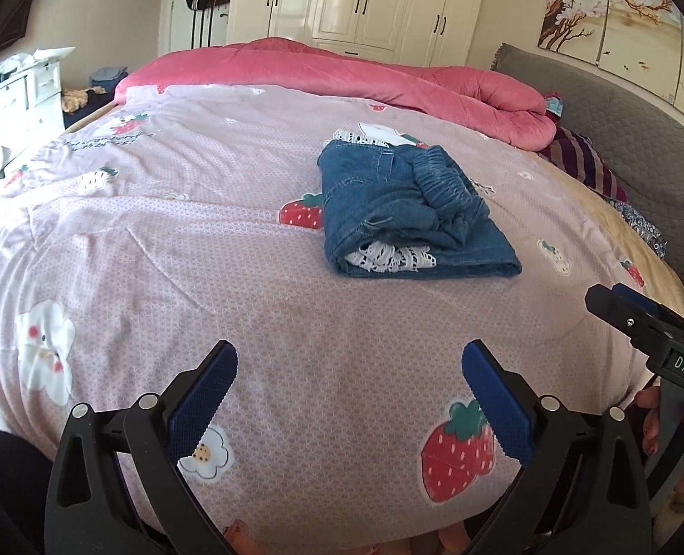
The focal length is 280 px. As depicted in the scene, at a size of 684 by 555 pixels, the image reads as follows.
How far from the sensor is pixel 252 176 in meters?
0.295

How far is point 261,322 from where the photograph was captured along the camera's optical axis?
171 mm

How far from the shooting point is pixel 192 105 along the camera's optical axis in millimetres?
456

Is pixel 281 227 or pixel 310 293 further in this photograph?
pixel 281 227

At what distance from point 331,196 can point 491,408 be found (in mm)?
179

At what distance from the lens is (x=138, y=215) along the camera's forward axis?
21.6cm

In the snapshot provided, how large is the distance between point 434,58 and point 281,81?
8.068 feet

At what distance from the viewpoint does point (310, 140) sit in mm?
380

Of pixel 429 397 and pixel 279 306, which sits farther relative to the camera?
pixel 279 306

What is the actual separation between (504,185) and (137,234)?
0.527 meters

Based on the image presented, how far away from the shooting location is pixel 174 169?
0.929ft

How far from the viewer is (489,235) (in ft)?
0.780

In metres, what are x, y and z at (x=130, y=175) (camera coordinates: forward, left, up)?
(0.261, 0.270, 0.127)

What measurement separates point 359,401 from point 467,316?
108mm

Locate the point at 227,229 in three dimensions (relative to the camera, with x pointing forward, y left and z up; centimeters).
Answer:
(22.7, 10.1, 4.1)

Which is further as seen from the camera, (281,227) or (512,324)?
(281,227)

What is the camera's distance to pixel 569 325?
20.0 centimetres

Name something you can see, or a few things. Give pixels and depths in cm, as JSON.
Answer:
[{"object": "pink strawberry-print bedspread", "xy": [176, 232], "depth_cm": 21.4}, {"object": "folded blue denim pants", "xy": [407, 215], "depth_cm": 18.5}]
